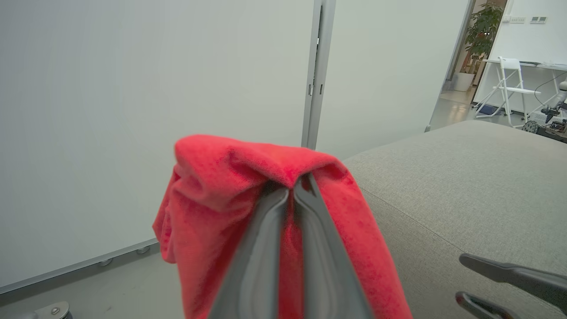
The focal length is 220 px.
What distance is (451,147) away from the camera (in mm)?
641

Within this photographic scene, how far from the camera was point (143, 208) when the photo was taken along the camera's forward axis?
1.856 ft

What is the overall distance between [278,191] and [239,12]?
560mm

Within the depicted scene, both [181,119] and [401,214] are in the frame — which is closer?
[401,214]

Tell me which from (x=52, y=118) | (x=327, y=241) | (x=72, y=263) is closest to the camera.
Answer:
(x=327, y=241)

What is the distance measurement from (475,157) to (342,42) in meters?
0.529

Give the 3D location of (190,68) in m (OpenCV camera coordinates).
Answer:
(-0.217, -0.197, 0.502)

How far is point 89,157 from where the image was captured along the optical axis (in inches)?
17.98

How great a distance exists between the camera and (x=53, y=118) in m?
0.398

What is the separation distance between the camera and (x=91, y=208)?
495 mm

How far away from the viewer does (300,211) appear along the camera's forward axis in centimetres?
7.8

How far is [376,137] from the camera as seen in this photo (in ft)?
3.524

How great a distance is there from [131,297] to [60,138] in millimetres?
422

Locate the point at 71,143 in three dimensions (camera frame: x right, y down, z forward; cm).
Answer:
(-44.0, -1.7, 42.9)

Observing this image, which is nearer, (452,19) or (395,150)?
(395,150)

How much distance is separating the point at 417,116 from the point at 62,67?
1.460 m

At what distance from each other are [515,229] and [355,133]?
66.1cm

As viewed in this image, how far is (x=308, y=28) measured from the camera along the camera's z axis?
63.8cm

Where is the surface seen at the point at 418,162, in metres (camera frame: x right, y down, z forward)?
(0.340, 0.026, 0.540)

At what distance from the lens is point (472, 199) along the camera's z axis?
411 millimetres

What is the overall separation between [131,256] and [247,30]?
73.4cm

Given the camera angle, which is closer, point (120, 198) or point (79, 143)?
point (79, 143)

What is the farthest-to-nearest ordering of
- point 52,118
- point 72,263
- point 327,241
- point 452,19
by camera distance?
1. point 452,19
2. point 72,263
3. point 52,118
4. point 327,241
